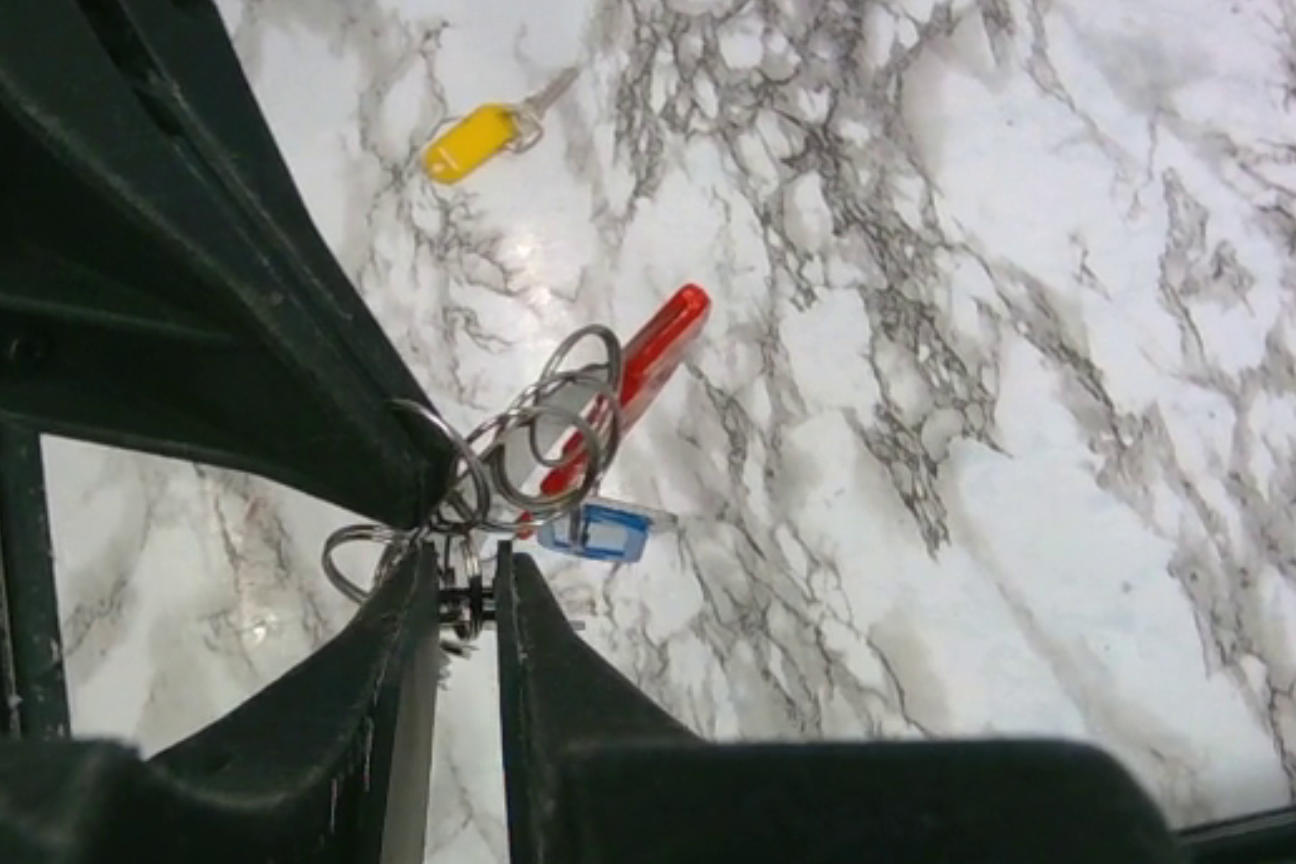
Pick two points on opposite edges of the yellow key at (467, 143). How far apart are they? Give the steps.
Actual size: about 4.9 cm
Endpoints: (428, 170), (514, 113)
Size in pixels = sqrt((514 - 428)^2 + (170 - 113)^2) = 103 px
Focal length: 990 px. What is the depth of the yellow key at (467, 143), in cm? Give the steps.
Distance from the camera = focal length * actual size / size in pixels = 990 * 4.9 / 103 = 47.1 cm
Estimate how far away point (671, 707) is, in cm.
41.0
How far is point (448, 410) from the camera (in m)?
0.44
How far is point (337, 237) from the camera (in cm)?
46.1
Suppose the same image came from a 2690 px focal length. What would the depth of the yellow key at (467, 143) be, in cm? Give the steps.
Distance from the camera = focal length * actual size / size in pixels = 2690 * 4.9 / 103 = 128.0 cm
